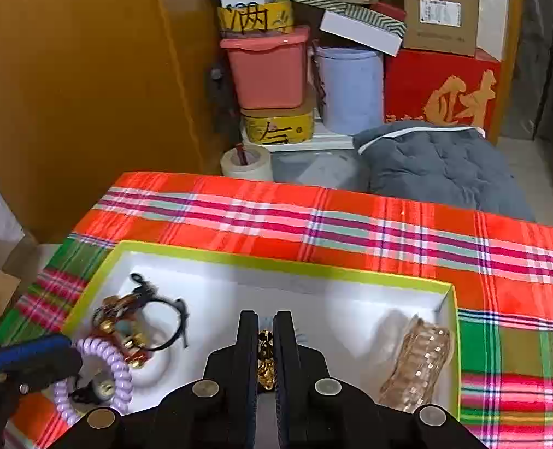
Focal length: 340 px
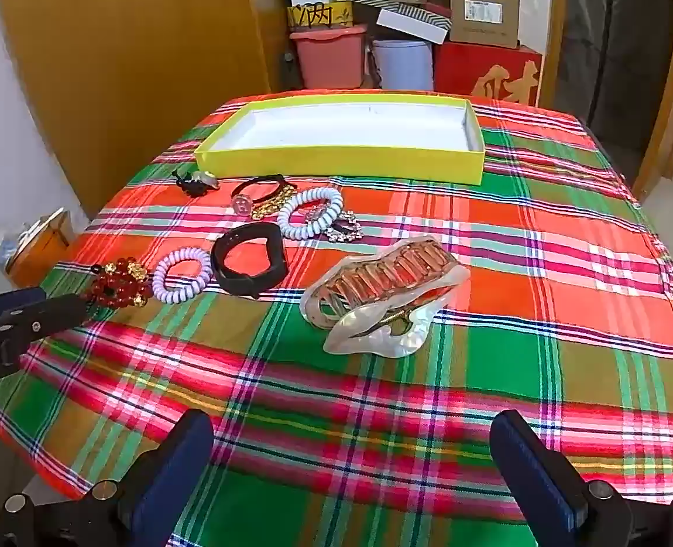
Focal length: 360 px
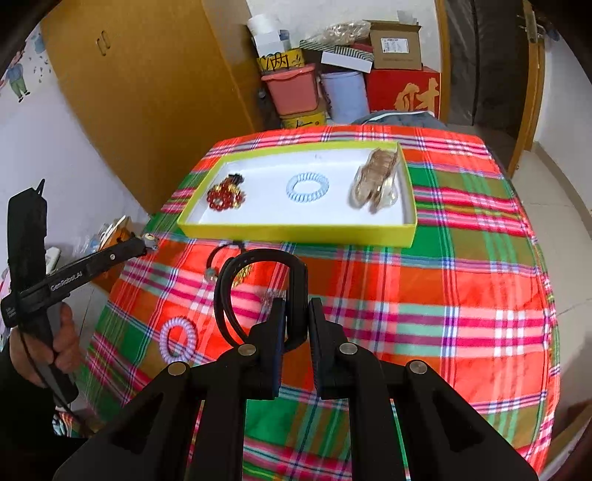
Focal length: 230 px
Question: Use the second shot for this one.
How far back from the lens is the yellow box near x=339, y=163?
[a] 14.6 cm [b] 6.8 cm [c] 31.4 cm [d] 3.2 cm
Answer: c

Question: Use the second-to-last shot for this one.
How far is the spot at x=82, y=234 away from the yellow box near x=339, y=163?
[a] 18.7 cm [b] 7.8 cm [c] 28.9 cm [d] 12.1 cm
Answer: c

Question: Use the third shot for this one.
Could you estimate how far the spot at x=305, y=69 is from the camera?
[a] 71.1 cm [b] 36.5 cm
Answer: a

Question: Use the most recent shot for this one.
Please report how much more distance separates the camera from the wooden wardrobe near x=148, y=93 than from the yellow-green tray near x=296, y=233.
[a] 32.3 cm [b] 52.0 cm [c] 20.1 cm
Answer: a

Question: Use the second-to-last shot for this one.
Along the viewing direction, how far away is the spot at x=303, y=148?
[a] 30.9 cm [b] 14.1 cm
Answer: a

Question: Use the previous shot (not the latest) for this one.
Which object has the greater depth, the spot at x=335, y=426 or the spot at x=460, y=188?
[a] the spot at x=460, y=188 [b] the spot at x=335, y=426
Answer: a

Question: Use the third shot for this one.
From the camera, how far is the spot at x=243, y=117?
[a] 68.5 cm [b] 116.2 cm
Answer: a

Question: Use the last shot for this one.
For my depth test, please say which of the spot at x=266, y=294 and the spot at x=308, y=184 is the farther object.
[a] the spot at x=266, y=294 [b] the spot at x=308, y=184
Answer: b

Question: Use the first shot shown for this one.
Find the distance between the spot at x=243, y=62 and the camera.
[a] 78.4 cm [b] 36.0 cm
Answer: a

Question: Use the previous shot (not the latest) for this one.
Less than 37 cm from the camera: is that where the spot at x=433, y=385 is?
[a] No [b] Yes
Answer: b

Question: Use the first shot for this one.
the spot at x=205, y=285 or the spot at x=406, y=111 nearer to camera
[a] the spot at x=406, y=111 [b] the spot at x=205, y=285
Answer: b

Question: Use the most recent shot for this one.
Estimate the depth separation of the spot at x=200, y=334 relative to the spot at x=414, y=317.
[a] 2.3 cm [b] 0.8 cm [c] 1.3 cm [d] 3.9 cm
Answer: d

